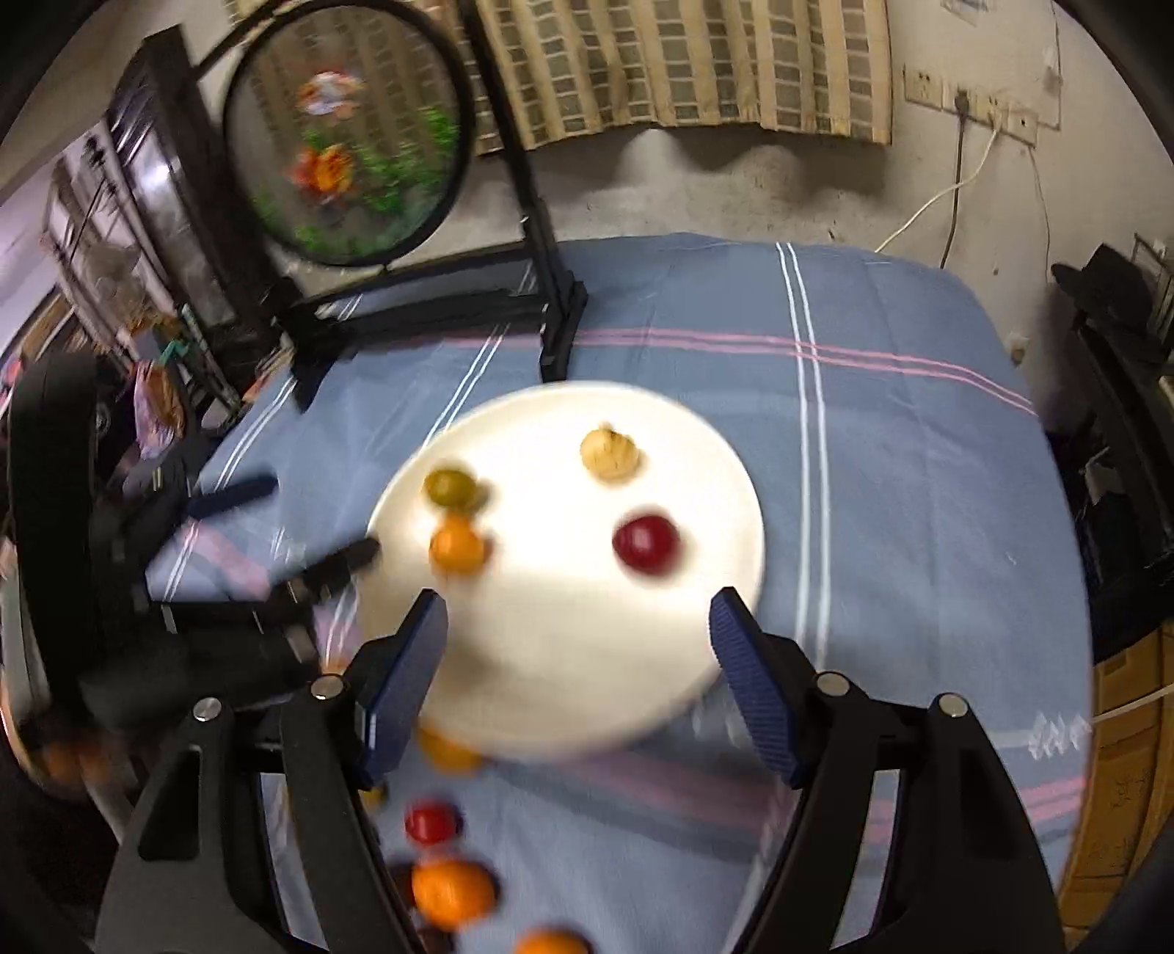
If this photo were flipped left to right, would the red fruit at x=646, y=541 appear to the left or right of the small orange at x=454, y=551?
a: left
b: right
a
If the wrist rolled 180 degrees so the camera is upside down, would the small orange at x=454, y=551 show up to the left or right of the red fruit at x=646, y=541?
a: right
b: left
a
